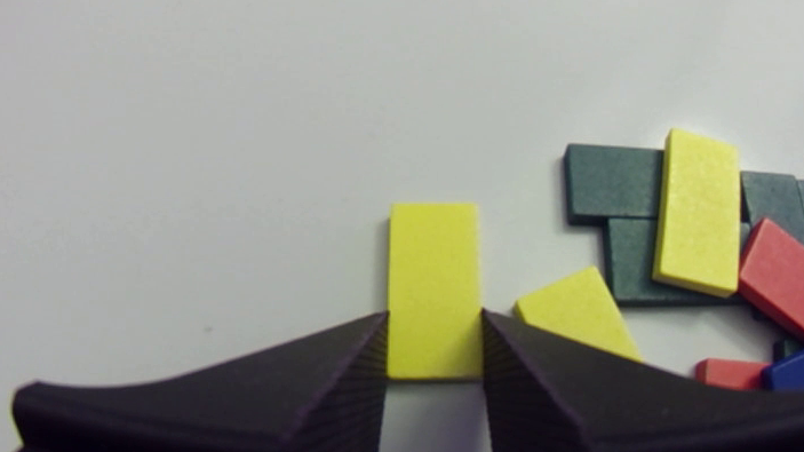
Give me the width of the yellow wooden domino brick at (432, 228), please.
A) 1.2 cm B) 0.6 cm C) 4.4 cm D) 2.3 cm
Answer: D
How long is it, the yellow wooden domino brick at (432, 228)?
A) 4.2 cm B) 2.1 cm
Answer: A
What is the distance between the camera and the yellow wooden domino brick at (432, 228)?
A) 12.9 cm B) 26.1 cm C) 6.4 cm
Answer: A
